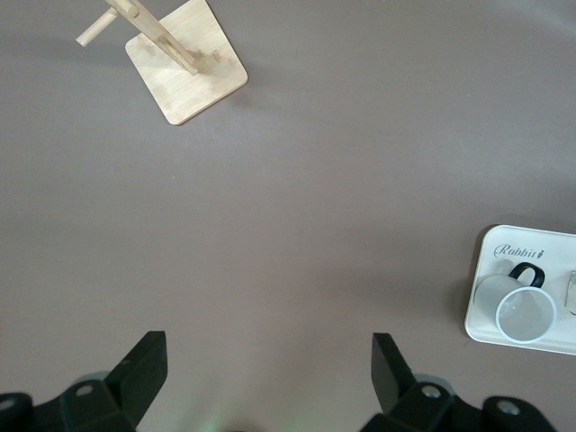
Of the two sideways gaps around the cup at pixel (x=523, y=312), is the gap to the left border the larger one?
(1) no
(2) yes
2

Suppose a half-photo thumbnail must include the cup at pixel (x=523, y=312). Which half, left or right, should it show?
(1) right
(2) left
1

